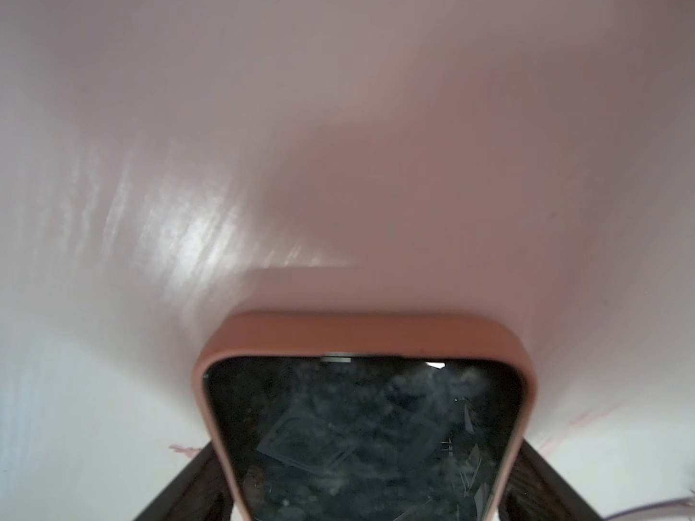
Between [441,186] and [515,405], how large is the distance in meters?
0.049

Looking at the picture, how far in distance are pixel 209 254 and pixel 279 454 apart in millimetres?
51

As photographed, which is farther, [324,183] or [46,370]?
[46,370]

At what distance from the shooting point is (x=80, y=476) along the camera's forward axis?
115 millimetres

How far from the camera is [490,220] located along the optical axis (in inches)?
2.46

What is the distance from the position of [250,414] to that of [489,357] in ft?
0.183

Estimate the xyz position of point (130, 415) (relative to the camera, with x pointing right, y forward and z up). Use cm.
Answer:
(-6.3, 9.7, -4.2)

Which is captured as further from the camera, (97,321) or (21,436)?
(21,436)

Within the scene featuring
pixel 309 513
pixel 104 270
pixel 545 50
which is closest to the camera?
pixel 545 50

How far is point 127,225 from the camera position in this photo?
0.068 m

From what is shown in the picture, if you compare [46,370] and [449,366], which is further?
[46,370]

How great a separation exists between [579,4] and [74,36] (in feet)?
0.252

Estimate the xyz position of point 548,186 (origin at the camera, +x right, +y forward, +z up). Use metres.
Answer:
(0.038, 0.059, 0.013)

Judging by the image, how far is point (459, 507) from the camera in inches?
3.51

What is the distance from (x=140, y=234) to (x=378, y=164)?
0.050m

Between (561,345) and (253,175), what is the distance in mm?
79

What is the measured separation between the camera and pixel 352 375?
0.232 ft

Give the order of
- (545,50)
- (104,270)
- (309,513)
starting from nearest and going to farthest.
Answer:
(545,50) < (104,270) < (309,513)

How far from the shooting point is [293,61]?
0.052 metres

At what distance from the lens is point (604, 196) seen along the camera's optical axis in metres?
0.059

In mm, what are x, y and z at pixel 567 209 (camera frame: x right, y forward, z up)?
(43, 60, 9)

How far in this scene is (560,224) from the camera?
0.062 m

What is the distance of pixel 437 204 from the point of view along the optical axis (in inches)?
2.43
